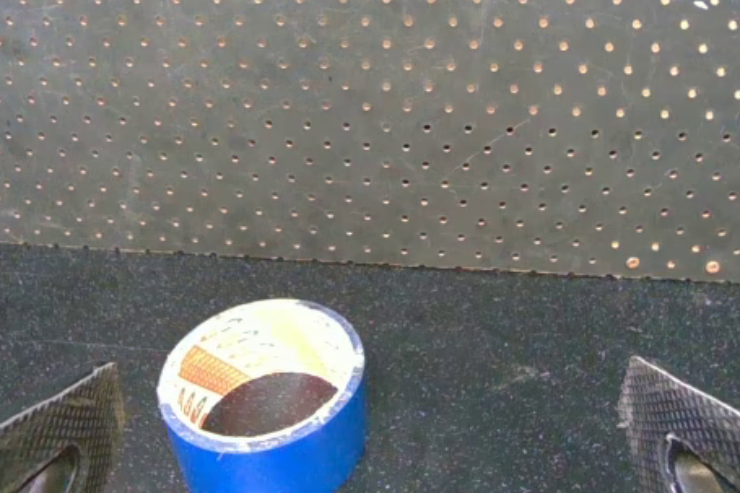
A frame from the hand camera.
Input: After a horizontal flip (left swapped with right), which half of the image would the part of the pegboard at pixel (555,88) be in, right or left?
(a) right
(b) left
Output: b
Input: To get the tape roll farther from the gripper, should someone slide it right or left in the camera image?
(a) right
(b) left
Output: b
